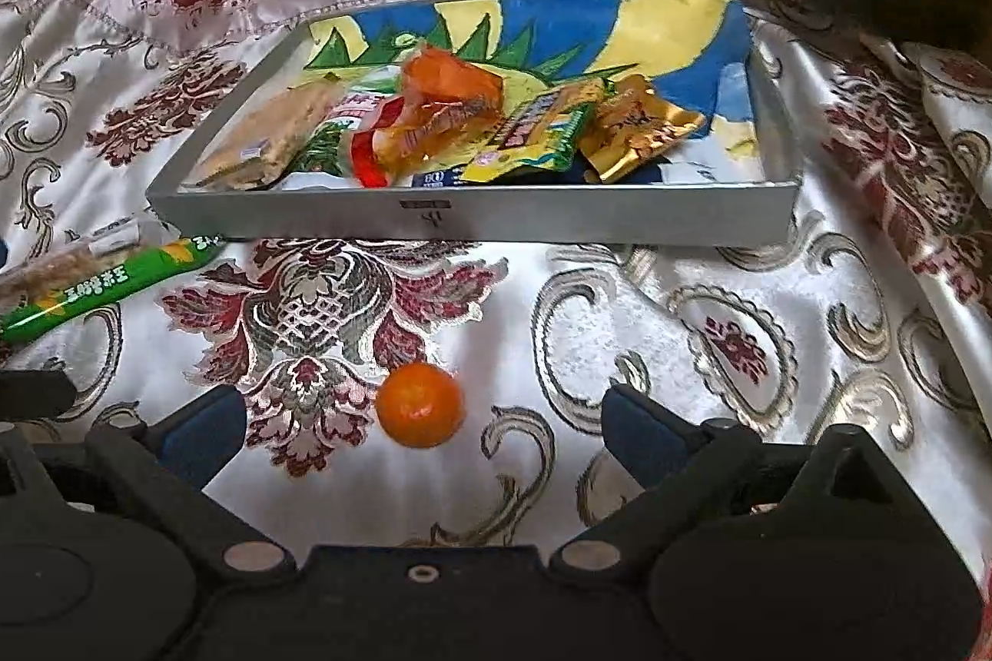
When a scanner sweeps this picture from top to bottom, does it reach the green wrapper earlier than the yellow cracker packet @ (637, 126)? No.
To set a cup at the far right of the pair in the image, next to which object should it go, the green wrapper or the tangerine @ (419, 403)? The tangerine.
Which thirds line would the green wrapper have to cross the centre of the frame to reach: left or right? Right.
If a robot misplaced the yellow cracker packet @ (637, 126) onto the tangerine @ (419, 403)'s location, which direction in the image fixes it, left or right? Right.
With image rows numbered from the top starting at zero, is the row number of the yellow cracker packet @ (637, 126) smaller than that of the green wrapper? Yes.
